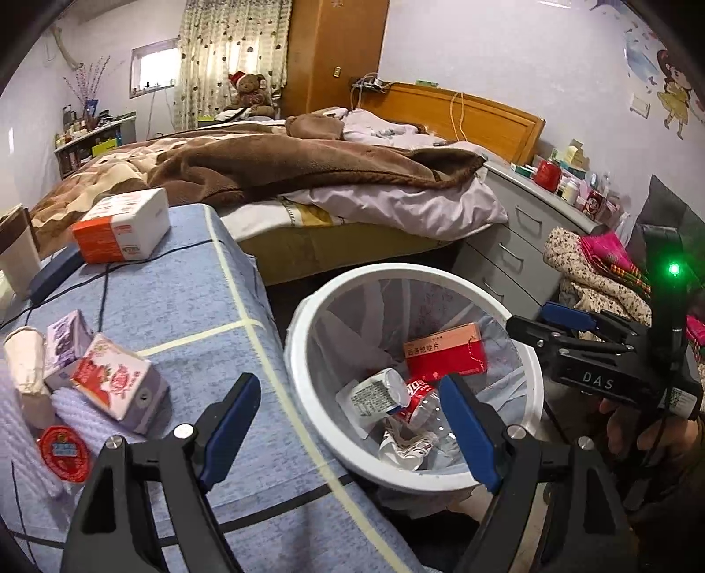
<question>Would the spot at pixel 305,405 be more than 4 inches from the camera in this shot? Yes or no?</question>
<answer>yes</answer>
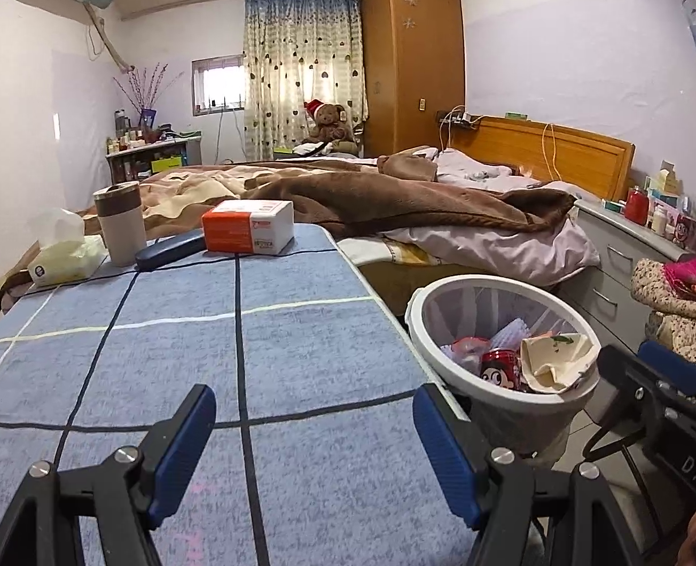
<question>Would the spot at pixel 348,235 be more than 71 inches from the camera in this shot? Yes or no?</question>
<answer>no</answer>
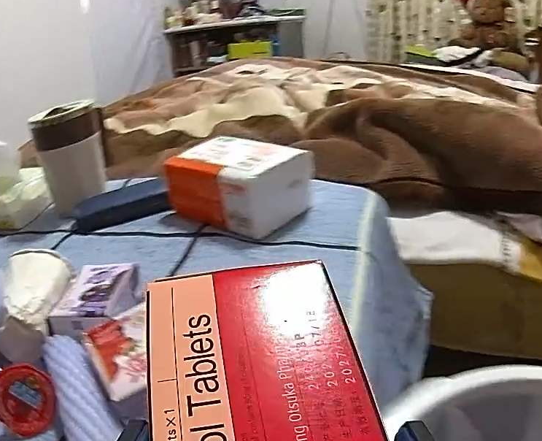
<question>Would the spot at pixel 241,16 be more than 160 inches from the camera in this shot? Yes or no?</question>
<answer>no</answer>
